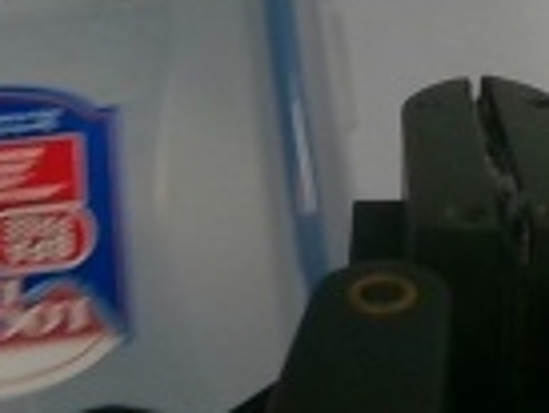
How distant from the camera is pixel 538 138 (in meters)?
0.092

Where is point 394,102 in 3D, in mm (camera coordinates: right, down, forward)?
(24, -20, 167)

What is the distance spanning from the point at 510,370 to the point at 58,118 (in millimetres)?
68

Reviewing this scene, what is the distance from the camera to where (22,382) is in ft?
0.378

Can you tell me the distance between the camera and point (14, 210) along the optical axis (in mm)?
117

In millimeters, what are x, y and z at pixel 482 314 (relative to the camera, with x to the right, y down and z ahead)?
(19, 10, 78)

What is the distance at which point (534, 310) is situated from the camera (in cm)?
7.7

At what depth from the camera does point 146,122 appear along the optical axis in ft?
0.384

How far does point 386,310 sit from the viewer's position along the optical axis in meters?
0.071

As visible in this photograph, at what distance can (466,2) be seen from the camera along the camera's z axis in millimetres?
167

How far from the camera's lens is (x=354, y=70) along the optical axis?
0.544ft

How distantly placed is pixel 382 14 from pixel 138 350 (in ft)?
0.279

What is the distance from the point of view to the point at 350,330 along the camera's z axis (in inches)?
2.72

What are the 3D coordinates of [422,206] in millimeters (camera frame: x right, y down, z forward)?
(14, 0, 82)

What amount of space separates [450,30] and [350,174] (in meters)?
0.036
